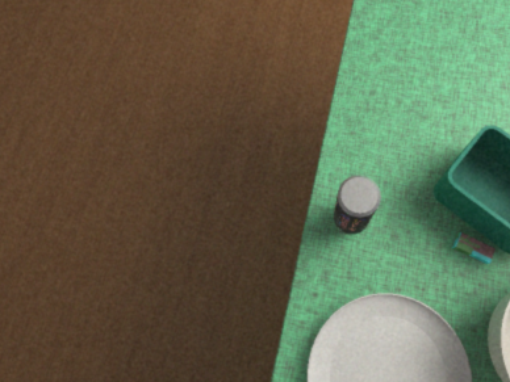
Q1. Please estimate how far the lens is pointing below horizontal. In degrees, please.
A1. 74

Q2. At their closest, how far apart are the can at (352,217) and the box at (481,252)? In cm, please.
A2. 12.3

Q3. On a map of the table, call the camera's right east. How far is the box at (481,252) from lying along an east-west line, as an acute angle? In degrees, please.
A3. 29

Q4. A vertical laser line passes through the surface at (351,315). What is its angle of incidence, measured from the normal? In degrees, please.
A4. 21

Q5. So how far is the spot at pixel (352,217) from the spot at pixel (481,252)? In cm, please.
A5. 21.6

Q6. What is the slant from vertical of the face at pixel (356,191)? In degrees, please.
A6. 90

